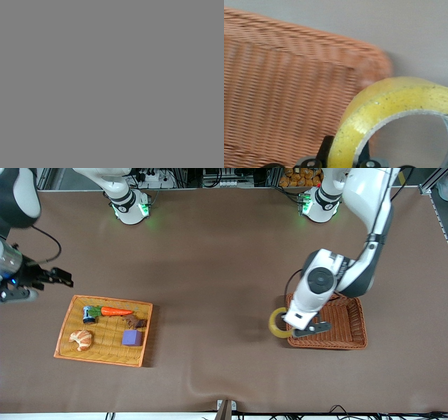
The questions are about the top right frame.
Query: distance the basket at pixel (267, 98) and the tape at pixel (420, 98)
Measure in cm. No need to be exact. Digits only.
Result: 27
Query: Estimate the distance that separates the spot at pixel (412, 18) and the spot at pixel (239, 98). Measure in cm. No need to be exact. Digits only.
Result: 29
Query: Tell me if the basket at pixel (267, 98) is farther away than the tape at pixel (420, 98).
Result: Yes
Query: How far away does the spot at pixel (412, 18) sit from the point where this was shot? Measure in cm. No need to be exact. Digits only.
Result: 28
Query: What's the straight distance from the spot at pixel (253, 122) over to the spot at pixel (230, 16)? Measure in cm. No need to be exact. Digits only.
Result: 16
